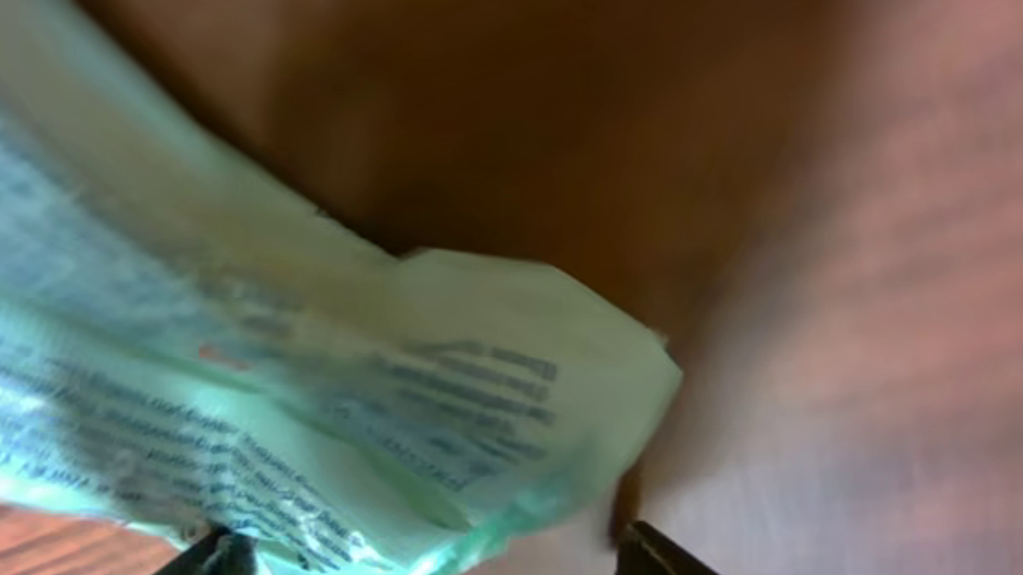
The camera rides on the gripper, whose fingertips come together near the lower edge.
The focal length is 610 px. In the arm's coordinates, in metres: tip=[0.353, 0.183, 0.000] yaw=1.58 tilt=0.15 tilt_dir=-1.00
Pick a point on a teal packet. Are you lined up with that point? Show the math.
Teal packet: at (162, 361)
Spot straight below the gripper: (430, 554)
Offset right in the picture ≈ -0.039 m
Offset up in the picture ≈ 0.030 m
Picture right, in the arm's axes = (cos(yaw), sin(yaw)) = (cos(1.58), sin(1.58)) = (-0.009, 1.000)
Picture up, in the arm's axes = (-sin(yaw), cos(yaw)) = (-1.000, -0.009)
Move = offset right × picture right + offset up × picture up = -0.039 × (-0.009, 1.000) + 0.030 × (-1.000, -0.009) = (-0.030, -0.039) m
Target = tip + move = (0.353, 0.183) + (-0.030, -0.039) = (0.323, 0.144) m
Distance to move = √((-0.030)² + (-0.039)²) = 0.049 m
Lined up (within 0.02 m)? 0.049 ≥ 0.02, so no
